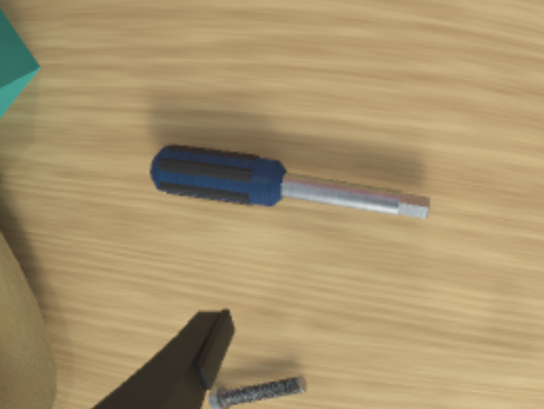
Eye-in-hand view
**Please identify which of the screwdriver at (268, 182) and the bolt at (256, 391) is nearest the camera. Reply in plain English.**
Looks like the screwdriver.

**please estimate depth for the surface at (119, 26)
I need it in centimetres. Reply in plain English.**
Somewhere near 17.8 centimetres.

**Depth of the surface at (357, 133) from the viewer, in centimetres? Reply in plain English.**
About 17.5 centimetres.

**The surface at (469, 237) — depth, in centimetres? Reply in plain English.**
Roughly 18.2 centimetres from the viewpoint.

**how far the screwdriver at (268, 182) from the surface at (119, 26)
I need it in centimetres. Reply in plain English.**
roughly 7.8 centimetres

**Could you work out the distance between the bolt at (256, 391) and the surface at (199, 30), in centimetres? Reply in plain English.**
Approximately 15.5 centimetres.

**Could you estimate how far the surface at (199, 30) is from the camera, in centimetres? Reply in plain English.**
The surface at (199, 30) sits about 17.2 centimetres away.

